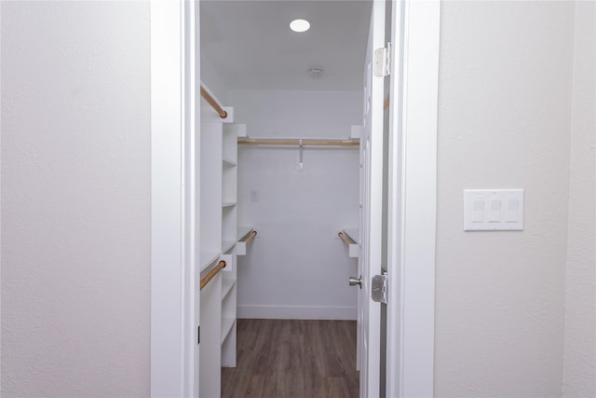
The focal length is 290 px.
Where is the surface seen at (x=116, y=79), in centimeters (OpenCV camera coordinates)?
(-48, -32, 78)

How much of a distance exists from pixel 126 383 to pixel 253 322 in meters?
2.31

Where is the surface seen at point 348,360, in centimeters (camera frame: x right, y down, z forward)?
(39, 125, 229)

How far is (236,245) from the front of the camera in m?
2.26

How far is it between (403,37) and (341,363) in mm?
2227

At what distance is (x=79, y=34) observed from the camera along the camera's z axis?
786mm

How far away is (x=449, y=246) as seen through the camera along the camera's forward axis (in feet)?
2.56

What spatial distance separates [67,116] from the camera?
791mm

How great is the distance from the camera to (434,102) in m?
0.76

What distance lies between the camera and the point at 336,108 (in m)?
3.01

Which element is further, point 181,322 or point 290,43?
point 290,43

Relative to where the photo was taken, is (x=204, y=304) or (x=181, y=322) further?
(x=204, y=304)

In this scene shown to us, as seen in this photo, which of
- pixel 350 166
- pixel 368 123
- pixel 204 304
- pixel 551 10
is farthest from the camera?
pixel 350 166

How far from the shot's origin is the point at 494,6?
770mm

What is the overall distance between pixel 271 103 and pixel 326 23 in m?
1.27

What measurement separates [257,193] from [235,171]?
80cm

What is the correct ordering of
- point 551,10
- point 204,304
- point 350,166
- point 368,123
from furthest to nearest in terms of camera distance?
1. point 350,166
2. point 204,304
3. point 368,123
4. point 551,10

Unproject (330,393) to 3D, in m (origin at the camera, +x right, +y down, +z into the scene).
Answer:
(0.21, 1.26, 1.90)

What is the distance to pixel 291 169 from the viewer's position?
9.97 ft

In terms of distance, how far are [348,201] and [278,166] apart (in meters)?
0.81

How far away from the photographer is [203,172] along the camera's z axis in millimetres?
1815

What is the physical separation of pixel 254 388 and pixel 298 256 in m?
1.34

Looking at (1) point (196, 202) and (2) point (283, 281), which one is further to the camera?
(2) point (283, 281)
